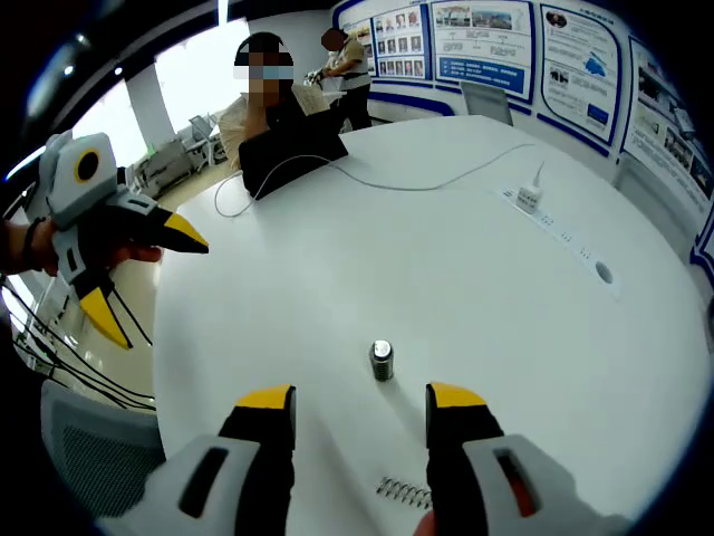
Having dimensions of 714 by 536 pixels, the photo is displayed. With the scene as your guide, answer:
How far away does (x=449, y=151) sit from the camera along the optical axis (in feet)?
1.492

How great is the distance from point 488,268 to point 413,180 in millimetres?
212

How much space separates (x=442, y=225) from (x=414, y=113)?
3.034 meters

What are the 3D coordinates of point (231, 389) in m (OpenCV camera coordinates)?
(-0.124, 0.107, 0.180)

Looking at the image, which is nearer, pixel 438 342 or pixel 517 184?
pixel 438 342

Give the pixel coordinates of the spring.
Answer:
(401,491)

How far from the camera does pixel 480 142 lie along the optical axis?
0.502 metres

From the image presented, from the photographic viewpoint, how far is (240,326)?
0.225 metres

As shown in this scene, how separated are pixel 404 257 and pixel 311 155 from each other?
0.319m

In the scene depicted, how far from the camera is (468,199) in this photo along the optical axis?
1.065ft

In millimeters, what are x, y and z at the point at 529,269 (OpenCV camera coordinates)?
(201, -8, 229)

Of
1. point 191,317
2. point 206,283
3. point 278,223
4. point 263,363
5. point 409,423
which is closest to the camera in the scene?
point 409,423

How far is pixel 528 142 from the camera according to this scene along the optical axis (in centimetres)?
53.7

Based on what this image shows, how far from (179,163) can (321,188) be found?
13.943 ft

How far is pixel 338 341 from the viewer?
206 millimetres

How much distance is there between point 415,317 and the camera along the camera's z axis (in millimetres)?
212

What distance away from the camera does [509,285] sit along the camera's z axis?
0.220 m

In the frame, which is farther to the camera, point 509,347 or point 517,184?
point 517,184
